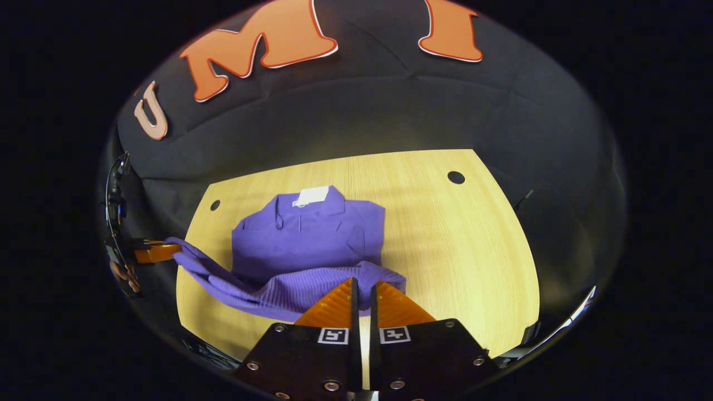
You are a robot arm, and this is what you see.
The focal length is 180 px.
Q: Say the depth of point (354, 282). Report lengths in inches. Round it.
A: 5 inches
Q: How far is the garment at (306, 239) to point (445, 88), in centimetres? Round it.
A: 53 centimetres
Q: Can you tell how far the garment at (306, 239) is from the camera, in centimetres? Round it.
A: 40 centimetres
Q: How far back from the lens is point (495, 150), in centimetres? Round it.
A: 49 centimetres
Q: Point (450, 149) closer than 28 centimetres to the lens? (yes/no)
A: no
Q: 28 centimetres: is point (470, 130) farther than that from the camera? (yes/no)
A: yes
